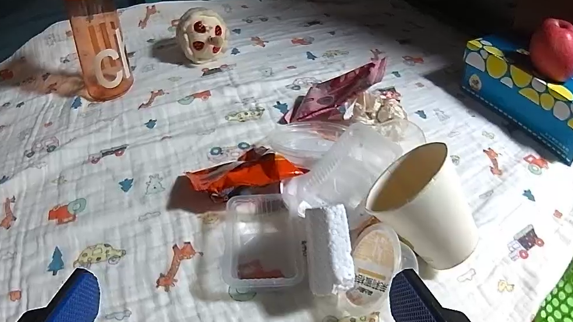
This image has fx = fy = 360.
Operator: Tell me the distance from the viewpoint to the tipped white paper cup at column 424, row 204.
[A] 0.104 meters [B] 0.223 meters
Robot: B
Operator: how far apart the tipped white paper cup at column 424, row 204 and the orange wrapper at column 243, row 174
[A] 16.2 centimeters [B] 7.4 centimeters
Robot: A
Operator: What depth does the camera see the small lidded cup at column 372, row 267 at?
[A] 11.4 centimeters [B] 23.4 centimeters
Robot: B
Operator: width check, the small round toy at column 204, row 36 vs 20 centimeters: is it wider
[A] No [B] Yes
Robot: A
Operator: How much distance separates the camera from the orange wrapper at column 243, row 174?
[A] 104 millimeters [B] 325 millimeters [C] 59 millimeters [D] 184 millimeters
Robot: B
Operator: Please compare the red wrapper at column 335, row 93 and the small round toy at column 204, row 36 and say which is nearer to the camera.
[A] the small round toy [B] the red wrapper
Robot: B
